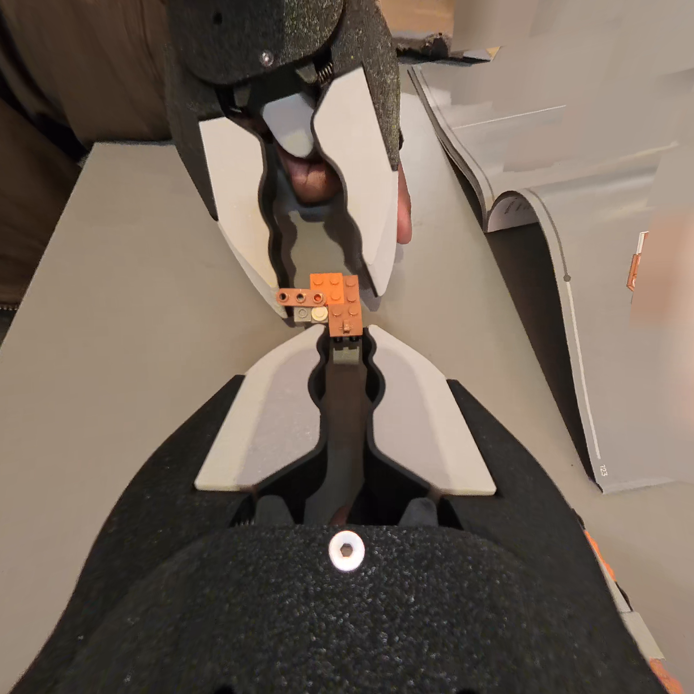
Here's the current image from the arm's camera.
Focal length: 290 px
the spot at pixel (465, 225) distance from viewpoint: 19.9 centimeters
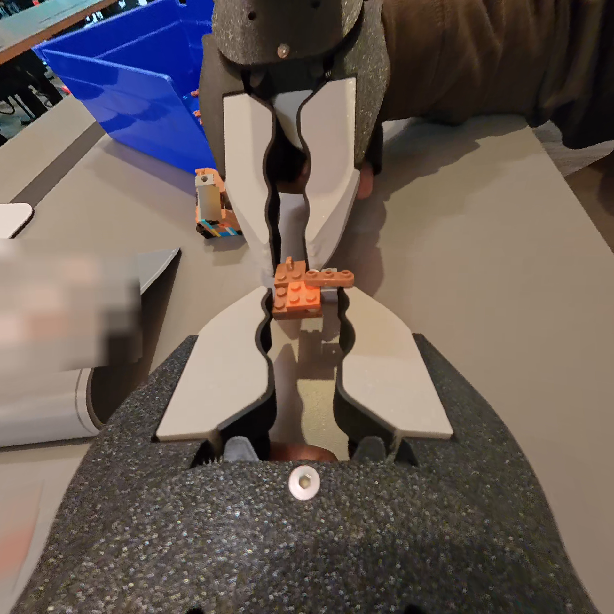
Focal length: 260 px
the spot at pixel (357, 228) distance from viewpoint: 23.2 centimeters
